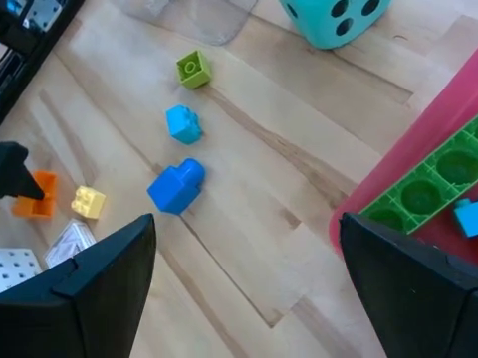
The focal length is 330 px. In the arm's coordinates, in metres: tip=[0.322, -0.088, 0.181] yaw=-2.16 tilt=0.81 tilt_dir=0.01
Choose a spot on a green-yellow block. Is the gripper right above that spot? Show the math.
Green-yellow block: at (191, 69)
Where the gripper would land: (355, 255)
Gap right in the image ~ -0.152 m
Gap up in the image ~ 0.213 m
Image right, in the arm's axes = (cos(yaw), sin(yaw)) = (cos(-2.16), sin(-2.16)) = (-0.556, -0.831)
Image up, in the arm's axes = (-sin(yaw), cos(yaw)) = (0.831, -0.556)
Move = gap right * image right + gap up * image up = -0.152 * (-0.556, -0.831) + 0.213 * (0.831, -0.556) = (0.262, 0.008) m
Target = tip + move = (0.322, -0.088) + (0.262, 0.008) = (0.584, -0.080) m
Length of the move = sqrt(0.262**2 + 0.008**2) = 0.262 m
Lined up (within 0.02 m)? 0.262 >= 0.02, so no
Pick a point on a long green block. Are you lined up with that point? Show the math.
Long green block: at (450, 164)
Where the gripper would land: (355, 255)
Gap right in the image ~ 0.073 m
Gap up in the image ~ 0.058 m
Image right, in the arm's axes = (cos(yaw), sin(yaw)) = (cos(-2.16), sin(-2.16)) = (-0.556, -0.831)
Image up, in the arm's axes = (-sin(yaw), cos(yaw)) = (0.831, -0.556)
Move = gap right * image right + gap up * image up = 0.073 * (-0.556, -0.831) + 0.058 * (0.831, -0.556) = (0.008, -0.093) m
Target = tip + move = (0.322, -0.088) + (0.008, -0.093) = (0.330, -0.181) m
Length of the move = sqrt(0.008**2 + (-0.093)**2) = 0.093 m
Lined up (within 0.02 m)? 0.093 >= 0.02, so no
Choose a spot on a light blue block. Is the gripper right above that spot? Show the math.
Light blue block: at (183, 123)
Where the gripper would land: (355, 255)
Gap right in the image ~ -0.149 m
Gap up in the image ~ 0.136 m
Image right, in the arm's axes = (cos(yaw), sin(yaw)) = (cos(-2.16), sin(-2.16)) = (-0.556, -0.831)
Image up, in the arm's axes = (-sin(yaw), cos(yaw)) = (0.831, -0.556)
Move = gap right * image right + gap up * image up = -0.149 * (-0.556, -0.831) + 0.136 * (0.831, -0.556) = (0.196, 0.048) m
Target = tip + move = (0.322, -0.088) + (0.196, 0.048) = (0.518, -0.040) m
Length of the move = sqrt(0.196**2 + 0.048**2) = 0.202 m
Lined up (within 0.02 m)? 0.202 >= 0.02, so no
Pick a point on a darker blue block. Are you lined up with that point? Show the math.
Darker blue block: at (176, 188)
Where the gripper would land: (355, 255)
Gap right in the image ~ -0.156 m
Gap up in the image ~ 0.068 m
Image right, in the arm's axes = (cos(yaw), sin(yaw)) = (cos(-2.16), sin(-2.16)) = (-0.556, -0.831)
Image up, in the arm's axes = (-sin(yaw), cos(yaw)) = (0.831, -0.556)
Move = gap right * image right + gap up * image up = -0.156 * (-0.556, -0.831) + 0.068 * (0.831, -0.556) = (0.143, 0.092) m
Target = tip + move = (0.322, -0.088) + (0.143, 0.092) = (0.465, 0.004) m
Length of the move = sqrt(0.143**2 + 0.092**2) = 0.170 m
Lined up (within 0.02 m)? 0.170 >= 0.02, so no
